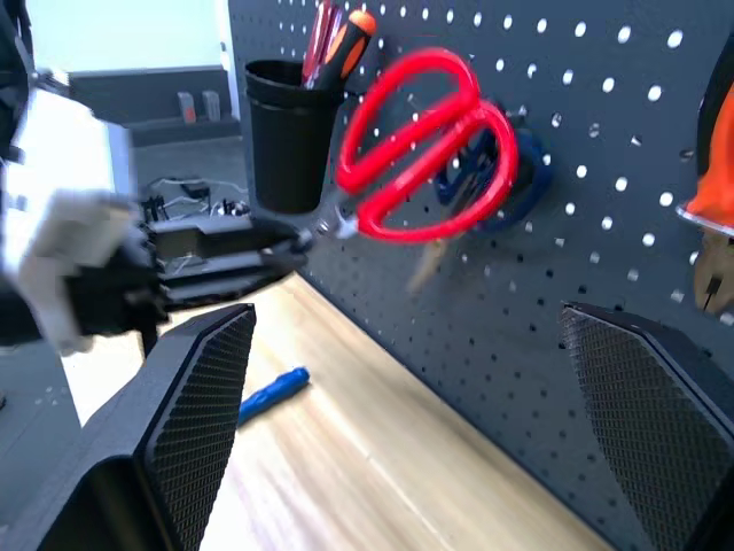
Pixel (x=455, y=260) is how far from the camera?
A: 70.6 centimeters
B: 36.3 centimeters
B

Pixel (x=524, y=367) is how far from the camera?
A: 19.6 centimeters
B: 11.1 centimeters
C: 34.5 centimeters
C

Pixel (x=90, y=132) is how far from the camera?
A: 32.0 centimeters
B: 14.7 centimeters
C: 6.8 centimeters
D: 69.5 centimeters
B

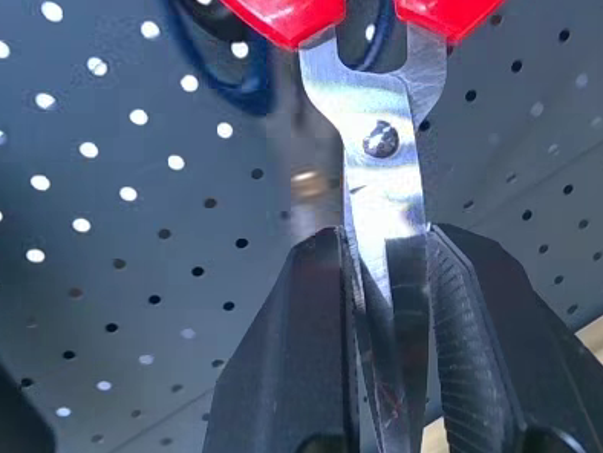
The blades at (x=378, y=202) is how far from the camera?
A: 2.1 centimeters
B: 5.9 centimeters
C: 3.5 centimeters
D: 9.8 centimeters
D

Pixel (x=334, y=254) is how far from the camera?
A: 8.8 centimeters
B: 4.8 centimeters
A

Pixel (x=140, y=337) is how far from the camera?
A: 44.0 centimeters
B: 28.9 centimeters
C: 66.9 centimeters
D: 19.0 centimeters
B

